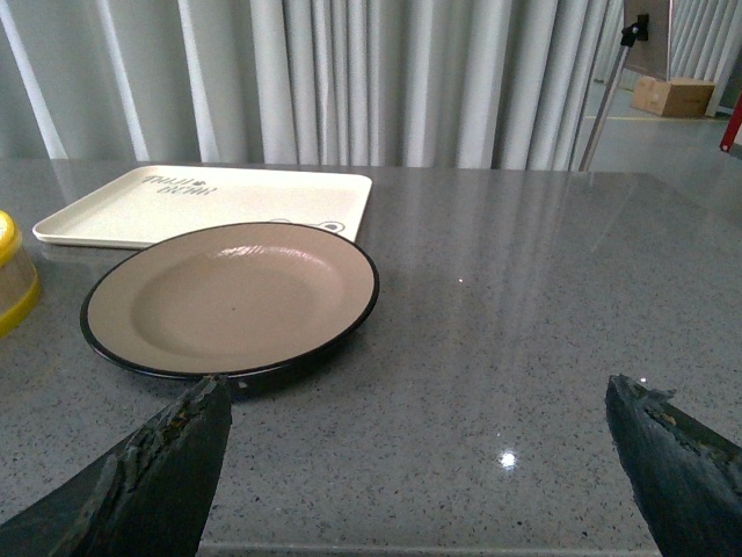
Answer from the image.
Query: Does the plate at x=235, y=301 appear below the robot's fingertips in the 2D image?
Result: no
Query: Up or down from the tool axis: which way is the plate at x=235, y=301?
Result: down
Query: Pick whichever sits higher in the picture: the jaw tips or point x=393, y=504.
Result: the jaw tips
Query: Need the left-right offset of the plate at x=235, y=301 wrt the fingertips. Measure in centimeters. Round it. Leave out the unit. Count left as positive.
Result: +13
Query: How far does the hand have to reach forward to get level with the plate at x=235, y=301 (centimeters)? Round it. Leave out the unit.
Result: 26
